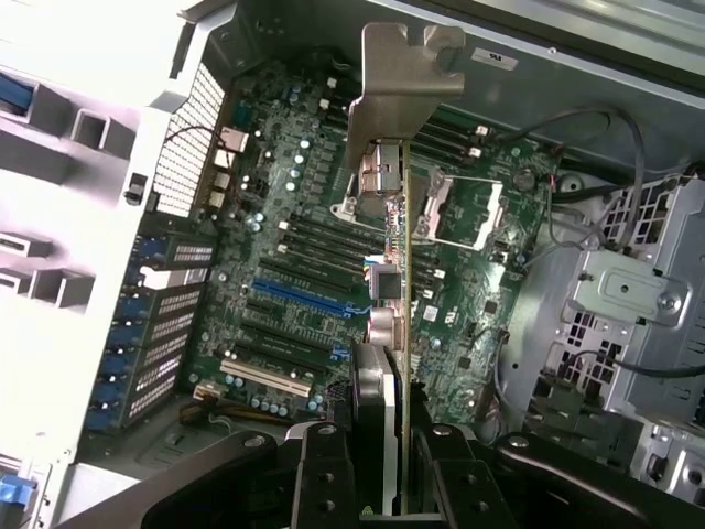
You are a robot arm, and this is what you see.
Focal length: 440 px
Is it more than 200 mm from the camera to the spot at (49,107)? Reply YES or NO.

YES

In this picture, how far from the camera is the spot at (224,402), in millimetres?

404 mm

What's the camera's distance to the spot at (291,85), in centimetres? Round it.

41 cm

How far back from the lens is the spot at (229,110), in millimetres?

387 mm

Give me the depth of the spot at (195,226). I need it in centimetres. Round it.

38 cm

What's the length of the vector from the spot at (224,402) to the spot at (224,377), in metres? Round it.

0.02 m

